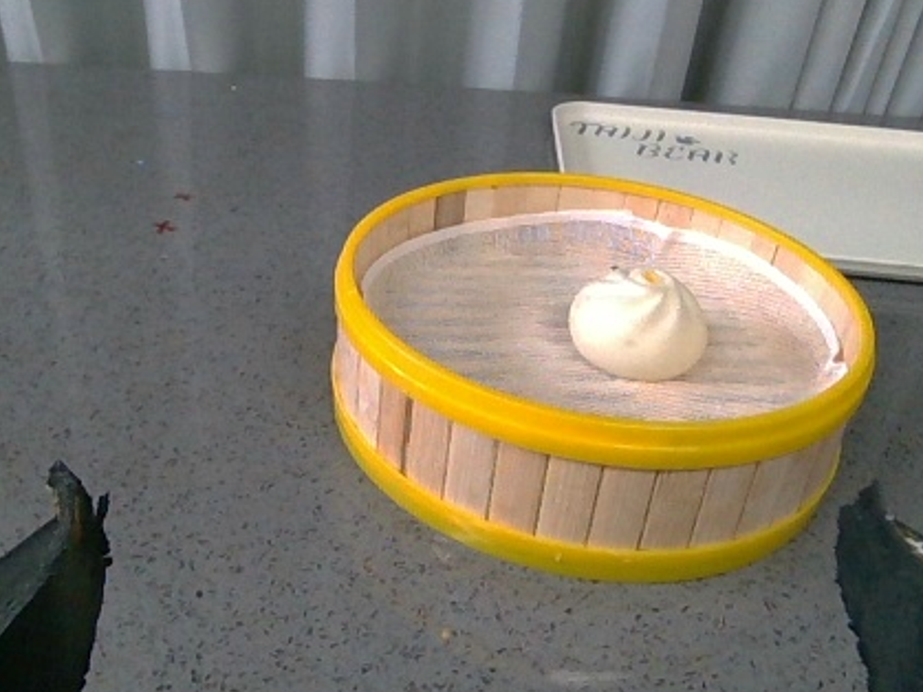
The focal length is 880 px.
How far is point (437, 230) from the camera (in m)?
0.437
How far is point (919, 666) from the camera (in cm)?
8.5
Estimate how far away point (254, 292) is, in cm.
46.7
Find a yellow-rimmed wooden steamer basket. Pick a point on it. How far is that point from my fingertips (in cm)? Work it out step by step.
Where the fingertips would meet: at (461, 535), depth ~ 10.2 cm
Yellow-rimmed wooden steamer basket: at (598, 496), depth ~ 28.3 cm
Ahead = object depth - fingertip depth = 28.3 - 10.2 = 18.1 cm
Right of the fingertips ~ 6.0 cm
Down from the fingertips ~ 2.6 cm
Distance = sqrt(ahead**2 + right**2 + down**2) = sqrt(18.1**2 + 6.0**2 + 2.6**2) = 19.2 cm
